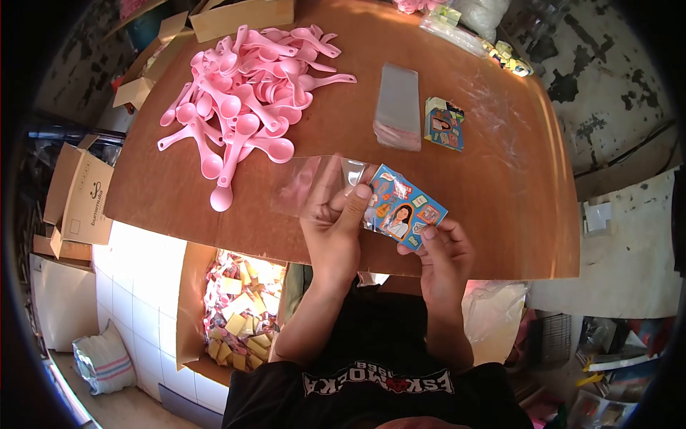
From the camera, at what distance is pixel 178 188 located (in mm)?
264

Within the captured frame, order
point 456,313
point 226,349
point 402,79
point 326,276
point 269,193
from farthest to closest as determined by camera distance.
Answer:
1. point 226,349
2. point 402,79
3. point 269,193
4. point 456,313
5. point 326,276

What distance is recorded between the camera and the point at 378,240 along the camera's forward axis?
0.958 ft

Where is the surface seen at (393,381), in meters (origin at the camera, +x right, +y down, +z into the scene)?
(0.059, 0.231, 0.253)

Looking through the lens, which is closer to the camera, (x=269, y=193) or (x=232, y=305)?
(x=269, y=193)

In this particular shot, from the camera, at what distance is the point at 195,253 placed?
2.299ft

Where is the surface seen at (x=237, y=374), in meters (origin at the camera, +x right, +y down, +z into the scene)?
(-0.187, 0.251, 0.258)

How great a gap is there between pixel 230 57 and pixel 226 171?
0.19 metres

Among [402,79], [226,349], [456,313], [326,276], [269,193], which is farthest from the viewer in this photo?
[226,349]

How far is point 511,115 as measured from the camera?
0.41 meters

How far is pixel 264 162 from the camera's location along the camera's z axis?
292mm

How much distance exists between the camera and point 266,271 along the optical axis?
2.901 feet

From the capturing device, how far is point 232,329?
30.54 inches

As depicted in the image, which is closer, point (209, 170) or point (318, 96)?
point (209, 170)

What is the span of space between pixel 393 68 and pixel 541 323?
4.251 feet

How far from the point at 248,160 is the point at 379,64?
31.6 cm

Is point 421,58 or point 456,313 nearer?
point 456,313

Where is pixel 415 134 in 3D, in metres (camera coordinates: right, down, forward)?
(0.104, -0.142, 0.335)

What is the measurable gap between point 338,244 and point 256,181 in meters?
0.16

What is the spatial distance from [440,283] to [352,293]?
0.36m

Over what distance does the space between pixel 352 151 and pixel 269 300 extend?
786 millimetres

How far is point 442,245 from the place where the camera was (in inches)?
8.89

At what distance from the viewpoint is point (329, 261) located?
22.0cm
